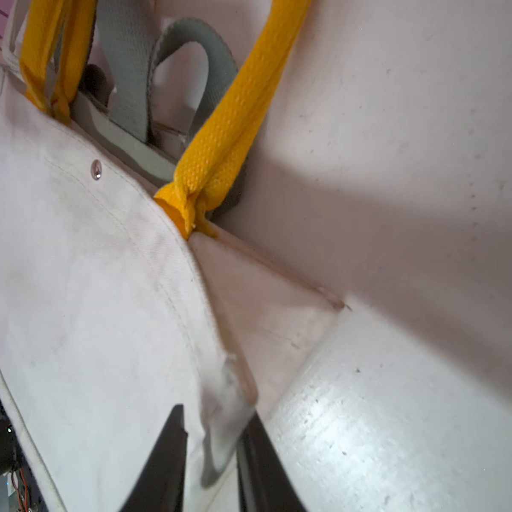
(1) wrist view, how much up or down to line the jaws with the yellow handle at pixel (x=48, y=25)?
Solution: Should be 12.7 centimeters up.
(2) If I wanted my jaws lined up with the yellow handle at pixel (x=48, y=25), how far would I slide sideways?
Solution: About 10.4 centimeters to the left, I think.
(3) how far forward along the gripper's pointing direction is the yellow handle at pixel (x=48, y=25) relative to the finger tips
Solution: Something like 15.1 centimeters.
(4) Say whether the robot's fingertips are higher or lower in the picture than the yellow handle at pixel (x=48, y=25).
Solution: In the picture, the robot's fingertips appear lower than the yellow handle at pixel (x=48, y=25).
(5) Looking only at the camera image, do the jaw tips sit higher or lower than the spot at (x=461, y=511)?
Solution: In the camera image, the jaw tips appear higher than the spot at (x=461, y=511).
